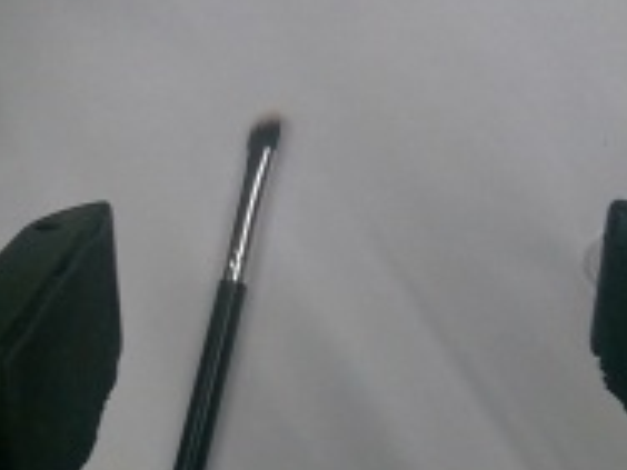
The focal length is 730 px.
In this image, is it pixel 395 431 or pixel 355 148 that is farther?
pixel 355 148

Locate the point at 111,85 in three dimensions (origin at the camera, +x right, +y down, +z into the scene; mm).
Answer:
(-62, -46, 219)

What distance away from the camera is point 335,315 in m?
0.195

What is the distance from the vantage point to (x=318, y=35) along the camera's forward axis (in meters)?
0.227

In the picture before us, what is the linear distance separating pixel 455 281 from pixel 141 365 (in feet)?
0.283

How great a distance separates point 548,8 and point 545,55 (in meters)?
0.019

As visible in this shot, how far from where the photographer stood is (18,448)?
0.217ft

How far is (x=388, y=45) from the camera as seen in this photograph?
0.744 feet

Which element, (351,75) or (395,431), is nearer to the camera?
(395,431)

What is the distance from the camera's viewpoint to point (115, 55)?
0.222 metres

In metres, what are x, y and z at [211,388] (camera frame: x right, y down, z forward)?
(-0.026, 0.039, 0.185)

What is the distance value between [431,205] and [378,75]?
0.150 ft

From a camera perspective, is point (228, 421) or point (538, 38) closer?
point (228, 421)

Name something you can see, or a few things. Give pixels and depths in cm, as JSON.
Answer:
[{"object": "makeup brush", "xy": [231, 285], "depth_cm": 19.5}]

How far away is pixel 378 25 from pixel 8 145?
120 millimetres

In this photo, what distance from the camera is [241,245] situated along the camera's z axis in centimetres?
20.1

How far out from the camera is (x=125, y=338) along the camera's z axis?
19.1 cm

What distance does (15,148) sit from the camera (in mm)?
210
